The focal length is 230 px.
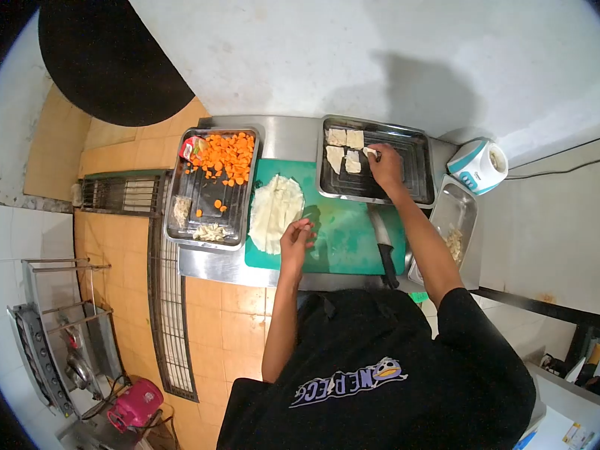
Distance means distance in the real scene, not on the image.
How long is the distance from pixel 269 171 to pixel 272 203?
9.3 cm

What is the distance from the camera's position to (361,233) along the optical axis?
0.599 m

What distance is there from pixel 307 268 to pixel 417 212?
0.315m

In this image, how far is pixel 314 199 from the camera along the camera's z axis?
615 millimetres

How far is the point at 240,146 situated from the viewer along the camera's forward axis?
24.77 inches

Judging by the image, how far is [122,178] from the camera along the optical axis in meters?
1.311

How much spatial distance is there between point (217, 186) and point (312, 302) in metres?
0.417

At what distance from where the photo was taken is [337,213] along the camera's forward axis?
607 mm

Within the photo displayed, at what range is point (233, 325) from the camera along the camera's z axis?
1.345 metres

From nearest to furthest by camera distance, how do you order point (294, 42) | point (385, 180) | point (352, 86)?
point (294, 42), point (352, 86), point (385, 180)

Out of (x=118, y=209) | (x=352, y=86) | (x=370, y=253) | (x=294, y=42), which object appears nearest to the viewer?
(x=294, y=42)

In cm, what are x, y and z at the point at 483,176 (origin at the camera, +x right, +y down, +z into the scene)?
(53.0, -14.6, 50.1)

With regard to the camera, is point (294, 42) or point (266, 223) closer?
point (294, 42)

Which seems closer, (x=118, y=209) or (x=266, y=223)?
(x=266, y=223)

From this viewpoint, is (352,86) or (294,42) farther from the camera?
(352,86)

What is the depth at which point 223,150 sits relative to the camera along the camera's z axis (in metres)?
0.627

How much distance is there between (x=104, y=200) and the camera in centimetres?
135.5

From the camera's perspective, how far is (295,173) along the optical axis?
0.612 metres

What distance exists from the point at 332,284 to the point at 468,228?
776 millimetres

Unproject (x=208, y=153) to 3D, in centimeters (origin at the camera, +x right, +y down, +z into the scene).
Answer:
(-27.6, -21.4, 63.0)

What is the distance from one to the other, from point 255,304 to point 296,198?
0.900 metres

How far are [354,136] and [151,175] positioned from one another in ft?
4.657

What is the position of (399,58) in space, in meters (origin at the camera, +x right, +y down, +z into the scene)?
(0.191, -0.337, 0.339)
